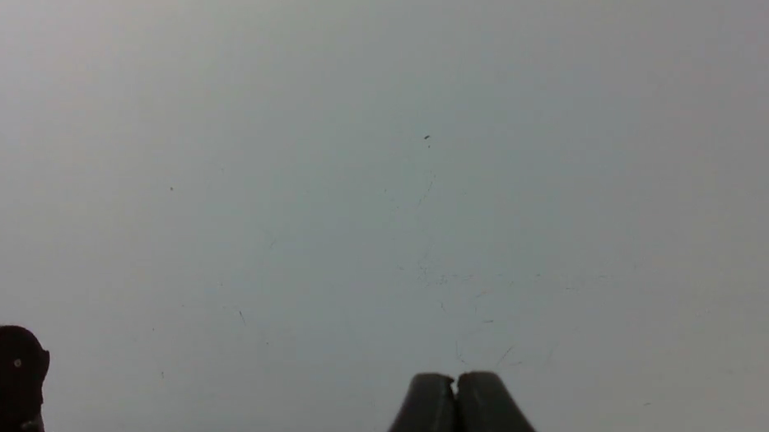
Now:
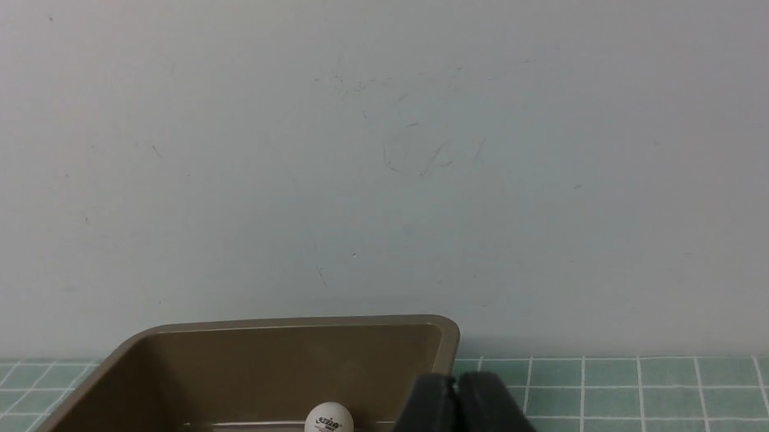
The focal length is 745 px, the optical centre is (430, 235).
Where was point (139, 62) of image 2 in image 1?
[245, 237]
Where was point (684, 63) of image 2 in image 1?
[759, 298]
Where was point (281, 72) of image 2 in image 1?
[371, 260]
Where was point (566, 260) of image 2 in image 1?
out of view
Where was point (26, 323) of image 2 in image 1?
out of view
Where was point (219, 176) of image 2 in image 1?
[297, 349]
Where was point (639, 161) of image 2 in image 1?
[710, 387]
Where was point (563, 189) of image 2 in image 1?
[631, 405]
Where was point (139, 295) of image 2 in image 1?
out of view
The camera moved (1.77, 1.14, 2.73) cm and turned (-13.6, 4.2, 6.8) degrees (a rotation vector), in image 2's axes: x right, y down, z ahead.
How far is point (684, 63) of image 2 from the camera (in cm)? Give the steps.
Same point in image 1: (759, 298)
Lens distortion: small
Corrected for the turn = (759, 298) rotated by (13.6, -4.2, -6.8) degrees = (694, 85)
Disparity in y = 85 - 63 = 22 px
Pixels from centre = 85 - 235 = -150 px
Depth = (focal length * move down - pixels from centre * move ahead) / disparity = (745 * 1.14 - (-150) * 2.73) / 22 = (849.3 - (-409.5)) / 22 = 1258.8 / 22 = 57.2 cm
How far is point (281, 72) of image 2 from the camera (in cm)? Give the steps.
Same point in image 1: (371, 260)
Lens distortion: small
Corrected for the turn = (371, 260) rotated by (13.6, -4.2, -6.8) degrees = (307, 91)
Disparity in x = 307 - 281 = 26 px
Pixels from centre = 307 - 430 = -123 px
Depth = (focal length * move right - pixels from centre * move ahead) / disparity = (745 * 1.77 - (-123) * 2.73) / 26 = (1318.65 - (-335.79)) / 26 = 1654.44 / 26 = 63.6 cm
